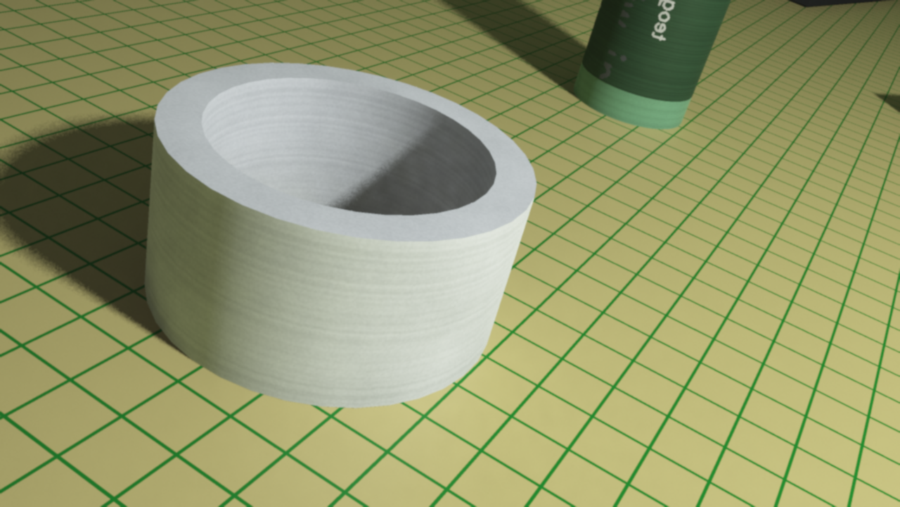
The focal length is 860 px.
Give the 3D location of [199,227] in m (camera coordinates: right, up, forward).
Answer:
(-0.056, 0.006, 0.190)

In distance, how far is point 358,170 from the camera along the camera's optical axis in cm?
26.8

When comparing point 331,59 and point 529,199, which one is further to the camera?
point 331,59

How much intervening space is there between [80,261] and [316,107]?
0.079 metres

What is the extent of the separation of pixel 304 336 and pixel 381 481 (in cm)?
3.7

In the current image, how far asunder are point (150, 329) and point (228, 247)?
0.042m

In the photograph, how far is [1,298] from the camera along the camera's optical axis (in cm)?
21.0

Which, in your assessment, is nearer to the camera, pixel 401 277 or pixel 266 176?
pixel 401 277

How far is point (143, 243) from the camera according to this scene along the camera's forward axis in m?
0.243

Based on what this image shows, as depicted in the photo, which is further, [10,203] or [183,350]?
[10,203]

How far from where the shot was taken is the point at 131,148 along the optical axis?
0.287 meters

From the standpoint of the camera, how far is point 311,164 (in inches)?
10.41

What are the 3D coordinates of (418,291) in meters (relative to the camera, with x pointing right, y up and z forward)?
(-0.007, -0.009, 0.193)

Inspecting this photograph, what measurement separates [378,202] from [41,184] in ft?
0.331

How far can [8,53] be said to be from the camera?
1.070 ft

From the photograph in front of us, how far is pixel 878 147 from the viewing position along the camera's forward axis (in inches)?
19.21

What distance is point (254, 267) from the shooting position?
0.187 meters

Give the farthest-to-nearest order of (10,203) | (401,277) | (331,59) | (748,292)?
1. (331,59)
2. (748,292)
3. (10,203)
4. (401,277)

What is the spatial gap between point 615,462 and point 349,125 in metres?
0.125

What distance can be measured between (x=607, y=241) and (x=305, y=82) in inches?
4.96

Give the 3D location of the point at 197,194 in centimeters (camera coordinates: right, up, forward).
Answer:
(-5.5, 1.3, 18.7)

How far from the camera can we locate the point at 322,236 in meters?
0.180

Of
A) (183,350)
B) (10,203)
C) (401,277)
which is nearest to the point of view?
(401,277)
